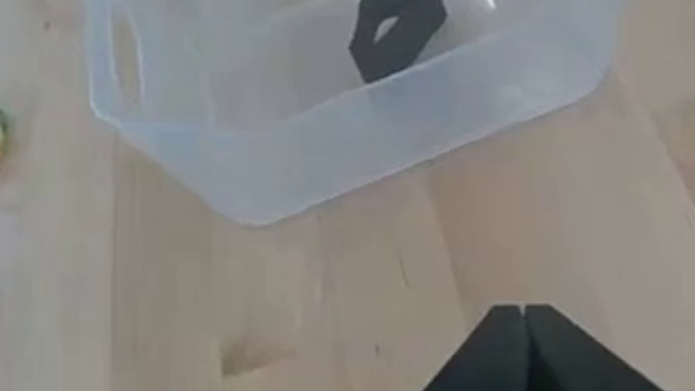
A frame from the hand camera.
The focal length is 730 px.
Please tell me the depth of point (567,115) as seen from the camera. (Unit: centimetres)
=> 29.2 cm.
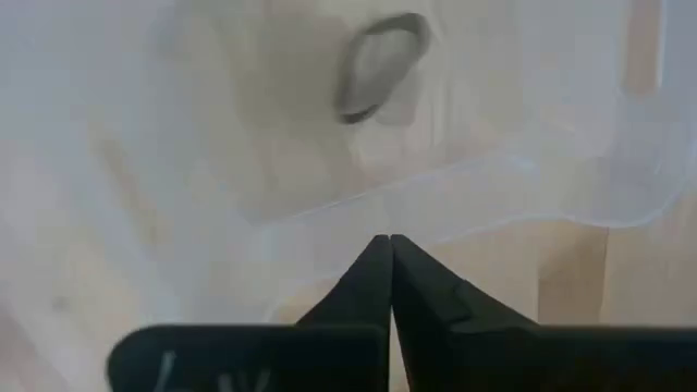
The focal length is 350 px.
Please tell me the depth of point (533,137) as seen from the camera. (Unit: centimetres)
=> 19.7 cm.
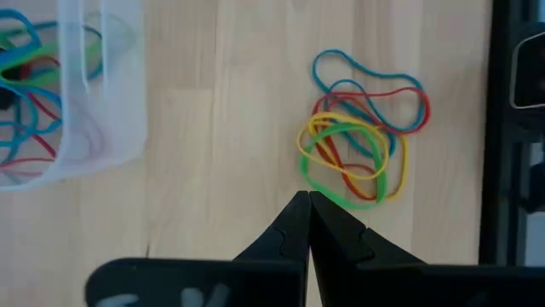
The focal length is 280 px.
Please tell me the depth of point (110,32) as seen from the camera. (Unit: centimetres)
=> 18.8 cm.
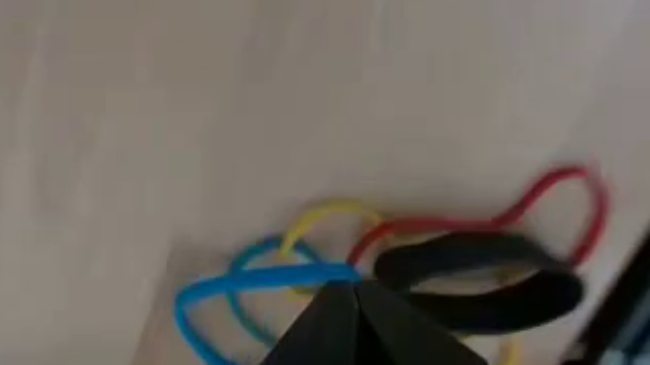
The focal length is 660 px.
Please tell me the depth of point (177,126) as seen from the camera. (Unit: centimetres)
=> 16.0 cm.
